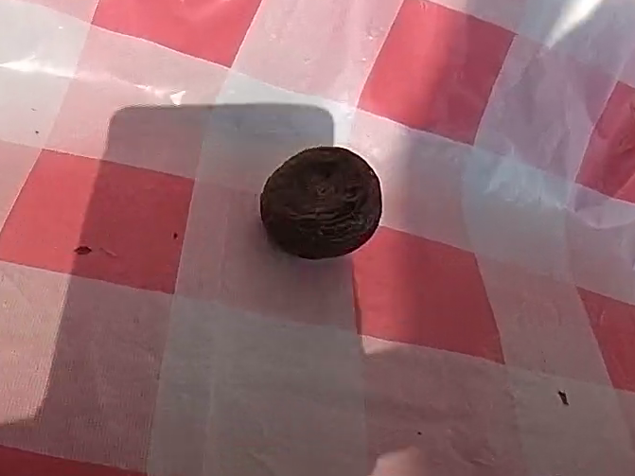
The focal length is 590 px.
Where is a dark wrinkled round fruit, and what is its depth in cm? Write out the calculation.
Position in the image: (320, 203)
Edge pixels: (260, 202), (380, 202)
Size in pixels = 380 − 260 = 120 px
Actual size ≈ 3.8 cm
Depth = focal length × actual size / size in pixels = 590 × 3.8 / 120 = 18.7 cm
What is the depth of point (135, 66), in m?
0.20
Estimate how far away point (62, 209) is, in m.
0.17
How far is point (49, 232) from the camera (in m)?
0.17
